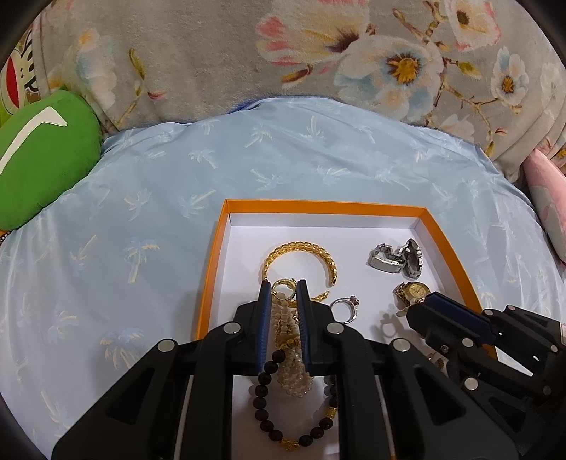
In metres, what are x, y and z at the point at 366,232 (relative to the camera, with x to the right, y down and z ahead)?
(0.083, 0.002, 0.206)

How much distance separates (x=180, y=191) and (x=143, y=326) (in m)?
0.156

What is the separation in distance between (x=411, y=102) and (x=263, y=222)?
0.388 meters

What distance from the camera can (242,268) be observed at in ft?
0.559

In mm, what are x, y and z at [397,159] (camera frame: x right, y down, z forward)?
(174, -108, 287)

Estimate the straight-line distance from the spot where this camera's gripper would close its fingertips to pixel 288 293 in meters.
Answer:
0.025

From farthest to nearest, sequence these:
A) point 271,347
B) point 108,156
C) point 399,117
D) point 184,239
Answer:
point 399,117, point 108,156, point 184,239, point 271,347

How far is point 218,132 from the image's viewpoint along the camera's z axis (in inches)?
12.23

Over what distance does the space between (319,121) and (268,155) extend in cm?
10.4

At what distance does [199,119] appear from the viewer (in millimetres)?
354

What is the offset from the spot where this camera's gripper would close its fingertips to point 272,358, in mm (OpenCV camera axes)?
(-6, 40, -20)

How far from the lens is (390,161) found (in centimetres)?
28.5

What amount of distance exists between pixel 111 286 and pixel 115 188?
0.158m

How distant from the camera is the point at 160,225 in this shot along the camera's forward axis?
0.642 feet

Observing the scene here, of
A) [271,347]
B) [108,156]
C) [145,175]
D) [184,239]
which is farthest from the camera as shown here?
[108,156]

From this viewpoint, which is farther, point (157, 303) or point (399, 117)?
point (399, 117)

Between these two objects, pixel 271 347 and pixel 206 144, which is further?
pixel 206 144

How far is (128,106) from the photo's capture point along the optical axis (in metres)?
0.297

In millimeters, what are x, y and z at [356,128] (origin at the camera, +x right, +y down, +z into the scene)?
(115, -159, 304)

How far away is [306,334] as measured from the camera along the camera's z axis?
0.078 meters

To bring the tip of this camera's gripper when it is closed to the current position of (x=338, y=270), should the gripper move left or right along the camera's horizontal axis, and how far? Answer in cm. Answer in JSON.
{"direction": "right", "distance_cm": 4.6}

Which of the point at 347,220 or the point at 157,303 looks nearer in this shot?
the point at 157,303

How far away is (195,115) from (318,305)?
399mm

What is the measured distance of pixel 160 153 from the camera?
270 mm

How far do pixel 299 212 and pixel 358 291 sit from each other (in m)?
0.085

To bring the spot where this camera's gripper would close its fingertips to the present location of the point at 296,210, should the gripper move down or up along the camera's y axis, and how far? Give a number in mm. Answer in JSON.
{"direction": "up", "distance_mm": 52}

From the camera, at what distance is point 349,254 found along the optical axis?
18.7 cm
